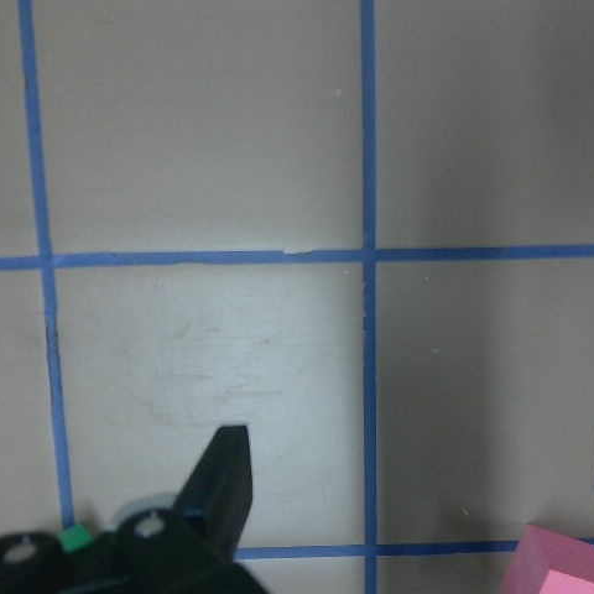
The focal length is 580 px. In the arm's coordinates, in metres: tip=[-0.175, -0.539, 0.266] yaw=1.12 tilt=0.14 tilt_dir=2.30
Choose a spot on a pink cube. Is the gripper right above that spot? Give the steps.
Pink cube: at (551, 563)
Going straight down, the gripper lands at: (386, 317)
Error right in the image ≈ 0.114 m
Error up in the image ≈ -0.175 m
Image right, in the arm's axes = (cos(yaw), sin(yaw)) = (cos(1.12), sin(1.12)) = (0.436, 0.900)
Image up, in the arm's axes = (-sin(yaw), cos(yaw)) = (-0.900, 0.436)
Move = error right × image right + error up × image up = 0.114 × (0.436, 0.900) + (-0.175) × (-0.900, 0.436) = (0.207, 0.026) m
New position = tip + move = (-0.175, -0.539) + (0.207, 0.026) = (0.032, -0.513) m
Length of the move = √(0.207² + 0.026²) = 0.209 m
Lined up (within 0.02 m)? 0.209 ≥ 0.02, so no
